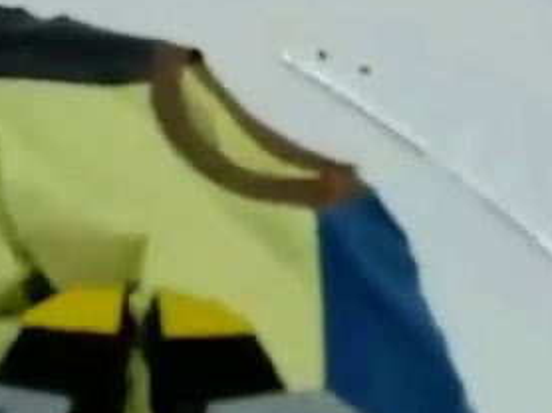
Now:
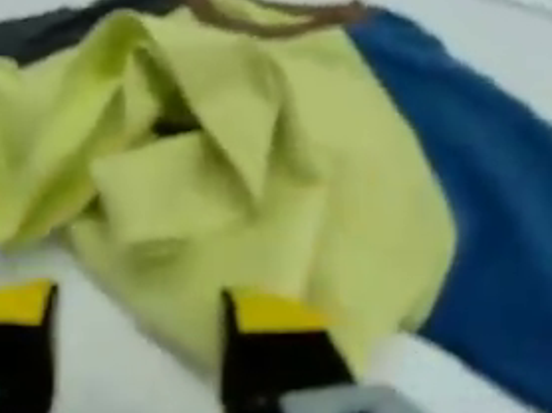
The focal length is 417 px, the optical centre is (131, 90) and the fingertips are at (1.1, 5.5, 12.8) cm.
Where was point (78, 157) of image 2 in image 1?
out of view
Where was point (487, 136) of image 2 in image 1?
out of view
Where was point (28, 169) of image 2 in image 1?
out of view
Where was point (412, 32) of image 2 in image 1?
[391, 244]
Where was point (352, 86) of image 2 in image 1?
[298, 298]
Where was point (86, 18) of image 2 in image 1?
[33, 45]
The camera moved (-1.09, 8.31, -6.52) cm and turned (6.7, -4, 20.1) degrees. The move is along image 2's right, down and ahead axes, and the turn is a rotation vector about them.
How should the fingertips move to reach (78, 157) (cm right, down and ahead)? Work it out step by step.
Same point in image 1: out of view, so can't triangulate
Depth ≈ 19.2 cm
Right of the camera = (x - centre x) * depth / focal length = (78 - 131) * 19.2 / 417 = -2.4 cm
Down from the camera = (y - centre y) * depth / focal length = (157 - 90) * 19.2 / 417 = 3.1 cm
From the fingertips = (right, down, depth) - fingertips = (-2.4, 3.1, 19.2) - (1.1, 5.5, 12.8) = (-3.5, -2.4, 6.4) cm
Is that point where the fingertips would close? no
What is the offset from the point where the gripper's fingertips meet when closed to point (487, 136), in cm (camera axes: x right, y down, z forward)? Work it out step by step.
Same point in image 1: out of view, so can't triangulate
Depth ≈ 15.4 cm
Right of the camera ≈ 18.1 cm
Down from the camera ≈ 2.3 cm
From the fingertips = (right, down, depth) - fingertips = (18.1, 2.3, 15.4) - (1.1, 5.5, 12.8) = (17.0, -3.2, 2.6) cm
Is that point where the fingertips would close? no
